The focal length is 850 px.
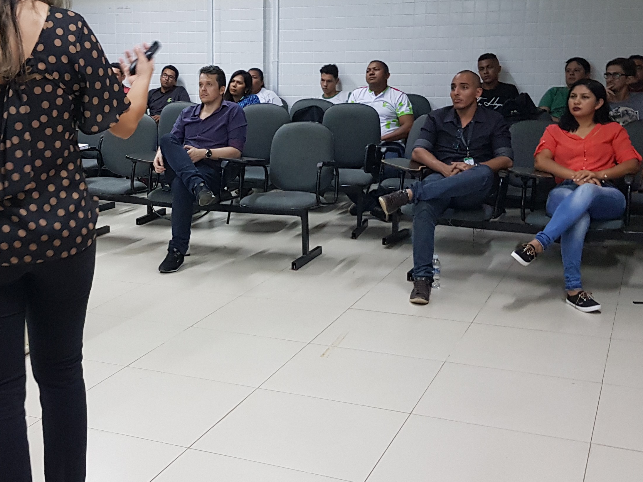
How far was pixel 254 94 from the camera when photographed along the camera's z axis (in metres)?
8.05

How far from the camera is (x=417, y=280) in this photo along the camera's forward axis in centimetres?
461

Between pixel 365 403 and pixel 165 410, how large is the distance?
745 millimetres

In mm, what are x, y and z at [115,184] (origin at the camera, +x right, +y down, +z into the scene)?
(-1384, -384, 5641)

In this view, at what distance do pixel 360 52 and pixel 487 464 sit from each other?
19.1ft

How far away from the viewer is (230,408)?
3.15 metres

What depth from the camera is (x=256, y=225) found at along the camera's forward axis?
6.40 metres

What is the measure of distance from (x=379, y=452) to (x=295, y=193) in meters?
2.76

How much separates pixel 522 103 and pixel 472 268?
94.5 inches

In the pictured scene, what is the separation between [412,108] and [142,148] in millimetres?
2462

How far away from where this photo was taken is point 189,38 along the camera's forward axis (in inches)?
338

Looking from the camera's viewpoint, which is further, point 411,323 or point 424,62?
point 424,62

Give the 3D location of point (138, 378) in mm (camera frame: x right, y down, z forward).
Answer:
(-741, 556, 3411)

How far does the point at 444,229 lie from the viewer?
6.35m

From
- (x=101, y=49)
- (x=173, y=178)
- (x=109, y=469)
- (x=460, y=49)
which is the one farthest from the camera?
(x=460, y=49)

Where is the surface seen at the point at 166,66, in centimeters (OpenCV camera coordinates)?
(-156, -176, 845)

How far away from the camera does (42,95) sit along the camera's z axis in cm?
173

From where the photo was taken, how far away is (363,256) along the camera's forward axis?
5531mm

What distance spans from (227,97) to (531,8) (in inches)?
107

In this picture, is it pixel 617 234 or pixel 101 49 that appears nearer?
pixel 101 49

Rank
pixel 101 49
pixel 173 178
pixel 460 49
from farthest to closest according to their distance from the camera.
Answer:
pixel 460 49
pixel 173 178
pixel 101 49

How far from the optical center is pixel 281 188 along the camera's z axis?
219 inches

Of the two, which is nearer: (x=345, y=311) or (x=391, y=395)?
(x=391, y=395)
